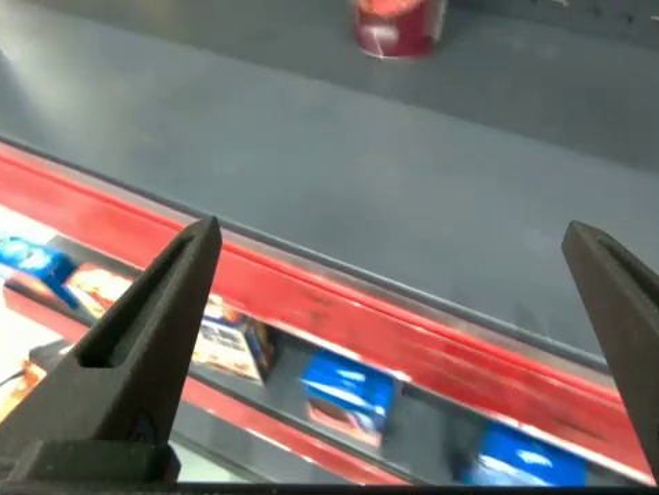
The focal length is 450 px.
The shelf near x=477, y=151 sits 0.31 metres from the camera.
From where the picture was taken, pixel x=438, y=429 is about 0.58 metres away.
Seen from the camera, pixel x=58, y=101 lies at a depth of 0.35 metres.
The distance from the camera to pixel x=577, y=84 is 0.36 metres.
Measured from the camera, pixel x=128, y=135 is 0.32 metres away.
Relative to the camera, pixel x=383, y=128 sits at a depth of 0.33 metres.
